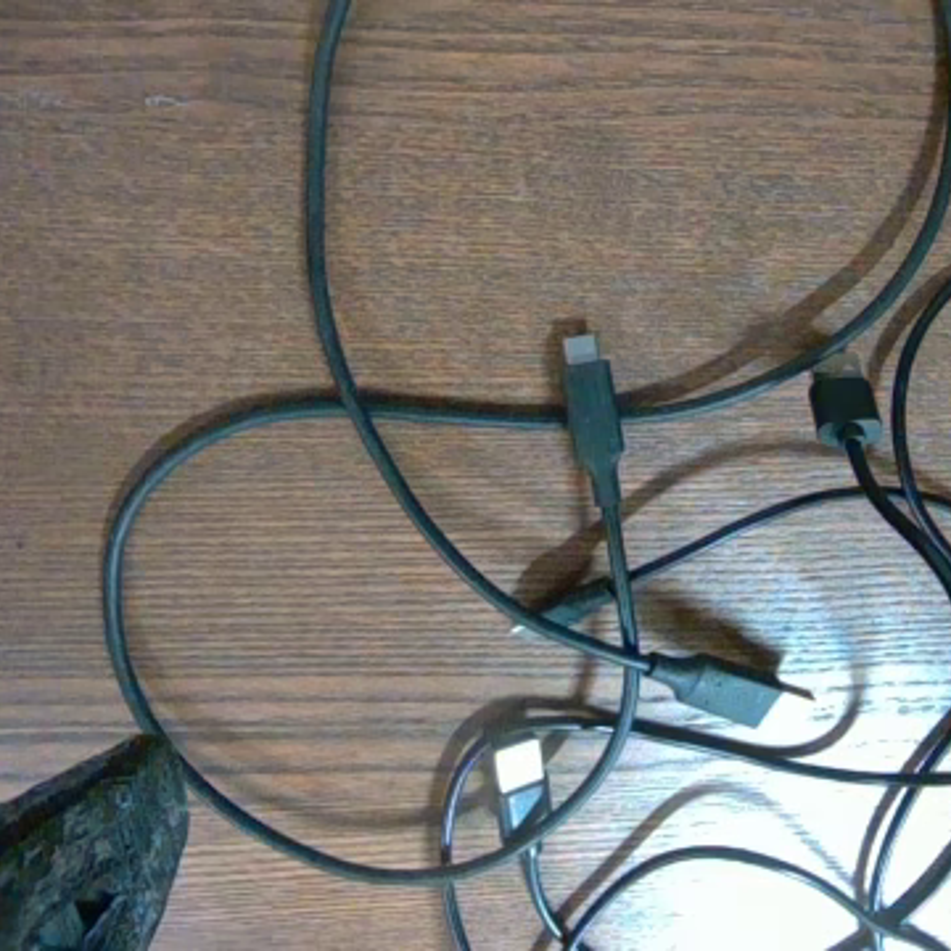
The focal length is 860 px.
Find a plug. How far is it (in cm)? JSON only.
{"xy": [841, 392], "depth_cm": 20.6}
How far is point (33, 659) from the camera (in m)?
0.210
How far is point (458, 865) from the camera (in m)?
0.229
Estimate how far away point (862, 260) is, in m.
0.215
